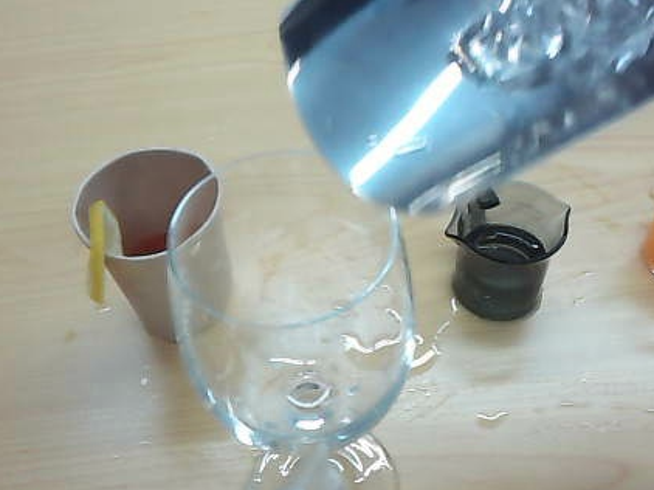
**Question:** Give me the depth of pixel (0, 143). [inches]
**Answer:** 20.7 in

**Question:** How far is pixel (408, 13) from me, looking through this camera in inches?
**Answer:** 7.5 in

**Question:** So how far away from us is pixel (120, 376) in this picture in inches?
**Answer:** 15.5 in

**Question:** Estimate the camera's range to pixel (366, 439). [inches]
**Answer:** 14.3 in

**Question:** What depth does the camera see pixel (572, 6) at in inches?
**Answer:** 7.0 in

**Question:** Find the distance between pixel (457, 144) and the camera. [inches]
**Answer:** 7.3 in

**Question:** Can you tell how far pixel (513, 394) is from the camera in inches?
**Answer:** 14.8 in

